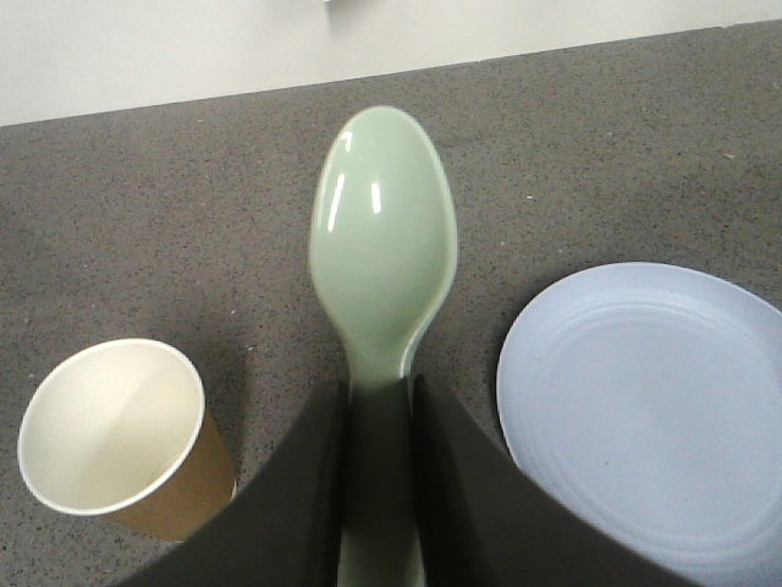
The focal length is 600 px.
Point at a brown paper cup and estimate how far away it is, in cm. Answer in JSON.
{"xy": [120, 443], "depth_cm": 34.2}
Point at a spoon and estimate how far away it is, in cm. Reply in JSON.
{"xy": [384, 245], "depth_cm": 13.0}
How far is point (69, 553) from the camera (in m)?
0.381
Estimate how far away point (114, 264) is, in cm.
51.3
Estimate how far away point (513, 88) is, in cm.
61.7
